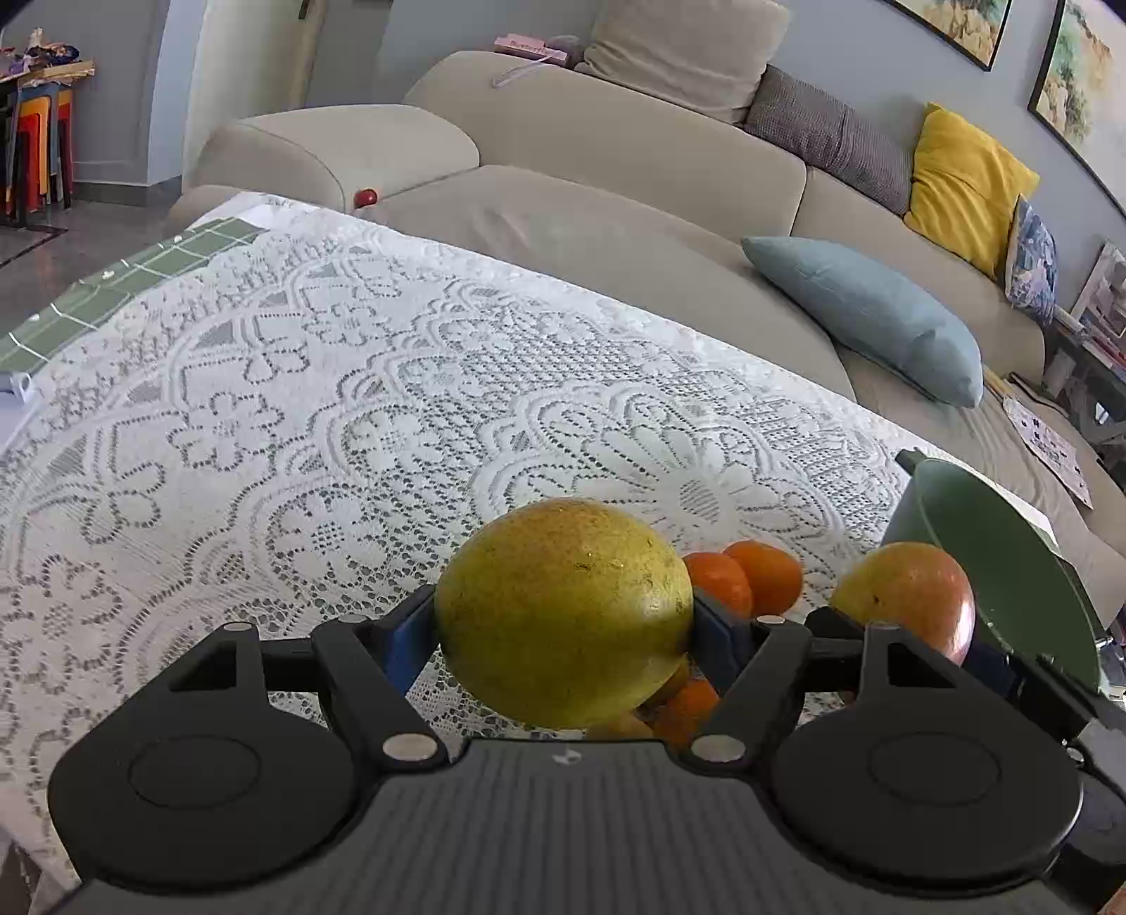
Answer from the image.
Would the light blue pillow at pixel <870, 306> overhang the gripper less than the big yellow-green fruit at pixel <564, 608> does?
no

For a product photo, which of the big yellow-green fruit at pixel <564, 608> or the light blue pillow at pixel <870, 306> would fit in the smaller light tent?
the big yellow-green fruit

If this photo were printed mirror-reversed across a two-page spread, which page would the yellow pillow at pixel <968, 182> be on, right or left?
left

